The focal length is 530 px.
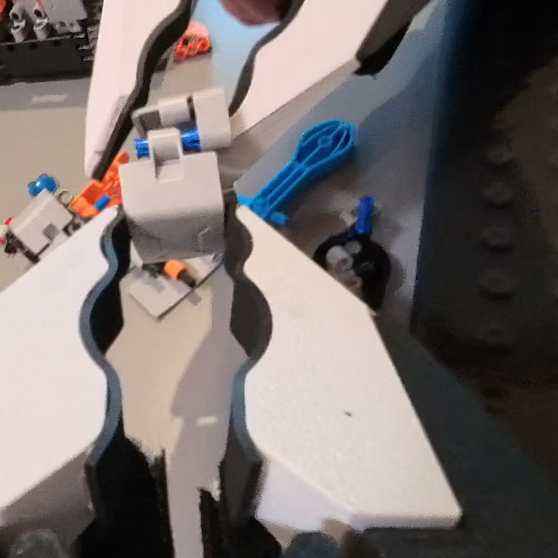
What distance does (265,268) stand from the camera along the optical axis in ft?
0.351

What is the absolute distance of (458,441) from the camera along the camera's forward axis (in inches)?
3.07

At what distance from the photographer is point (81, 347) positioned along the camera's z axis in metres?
0.082

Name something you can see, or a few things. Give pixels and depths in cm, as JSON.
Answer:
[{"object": "small grey connector", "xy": [187, 115], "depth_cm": 12.5}, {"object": "chunky grey block", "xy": [170, 213], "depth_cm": 12.2}]

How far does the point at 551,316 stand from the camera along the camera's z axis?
205mm

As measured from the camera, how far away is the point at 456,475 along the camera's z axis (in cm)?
7.3

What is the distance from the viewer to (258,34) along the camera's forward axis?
0.343 meters
